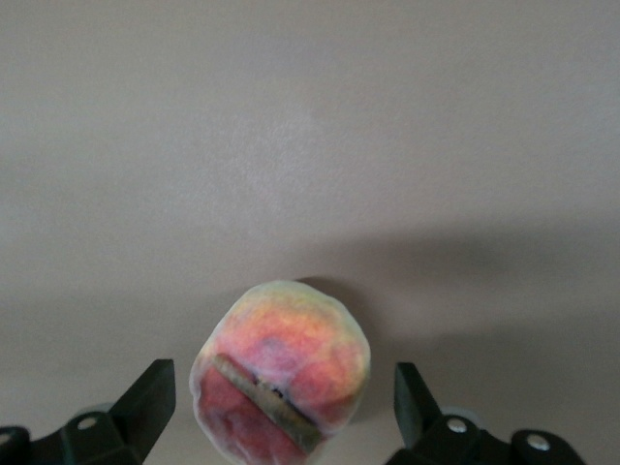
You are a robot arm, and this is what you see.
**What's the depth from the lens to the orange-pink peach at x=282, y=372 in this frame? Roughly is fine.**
14 centimetres

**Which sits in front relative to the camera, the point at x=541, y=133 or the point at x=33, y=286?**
the point at x=541, y=133

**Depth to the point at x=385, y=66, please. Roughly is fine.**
19 centimetres

